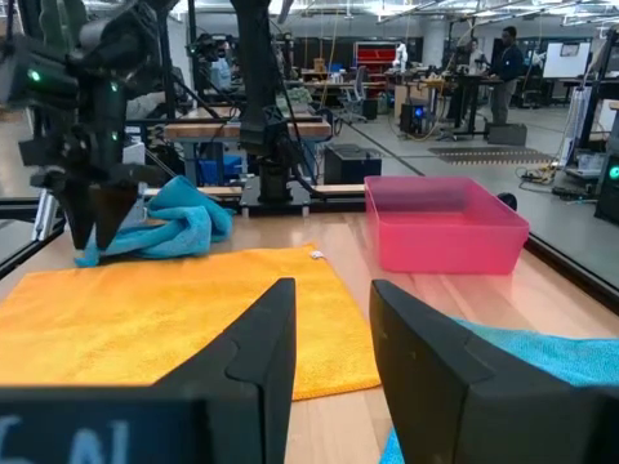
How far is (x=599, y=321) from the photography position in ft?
1.40

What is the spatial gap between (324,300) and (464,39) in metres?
4.92

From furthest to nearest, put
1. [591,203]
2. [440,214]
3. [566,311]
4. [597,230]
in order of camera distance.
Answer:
[591,203] > [597,230] > [440,214] > [566,311]

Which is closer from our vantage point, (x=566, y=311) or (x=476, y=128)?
(x=566, y=311)

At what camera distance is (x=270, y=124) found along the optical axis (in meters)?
0.68

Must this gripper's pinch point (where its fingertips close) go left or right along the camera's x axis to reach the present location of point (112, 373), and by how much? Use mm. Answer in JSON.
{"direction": "left", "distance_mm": 175}

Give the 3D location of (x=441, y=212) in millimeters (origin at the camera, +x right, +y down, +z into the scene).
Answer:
(223, -34, 718)

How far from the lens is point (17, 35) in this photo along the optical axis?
0.42 m

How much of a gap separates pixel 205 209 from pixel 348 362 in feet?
1.07

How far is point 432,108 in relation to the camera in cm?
461.0

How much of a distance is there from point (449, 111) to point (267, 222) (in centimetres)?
447.5

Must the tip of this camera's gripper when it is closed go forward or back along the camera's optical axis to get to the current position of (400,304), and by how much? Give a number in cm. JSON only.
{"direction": "back", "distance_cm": 2.0}

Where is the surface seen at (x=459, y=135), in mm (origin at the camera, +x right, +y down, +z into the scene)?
(1682, -1076, 4766)

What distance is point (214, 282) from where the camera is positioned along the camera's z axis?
500mm

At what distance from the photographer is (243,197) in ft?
2.52

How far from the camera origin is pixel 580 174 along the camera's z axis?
11.307 ft

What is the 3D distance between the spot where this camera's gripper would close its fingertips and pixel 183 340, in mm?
323

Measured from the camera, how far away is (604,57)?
9.240 ft

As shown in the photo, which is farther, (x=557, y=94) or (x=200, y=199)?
(x=557, y=94)

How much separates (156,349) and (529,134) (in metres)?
4.99

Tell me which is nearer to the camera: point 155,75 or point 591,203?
point 155,75

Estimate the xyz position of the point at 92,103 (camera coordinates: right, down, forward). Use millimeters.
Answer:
(-247, -146, 474)

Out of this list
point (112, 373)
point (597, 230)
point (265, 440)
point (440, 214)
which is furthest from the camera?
point (597, 230)

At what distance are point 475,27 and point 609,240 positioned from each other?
2.85 m

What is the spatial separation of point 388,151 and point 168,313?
12.753 feet

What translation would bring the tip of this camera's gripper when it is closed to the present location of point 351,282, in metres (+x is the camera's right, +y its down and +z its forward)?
(0.041, 0.041, 0.394)

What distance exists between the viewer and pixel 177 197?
619 millimetres
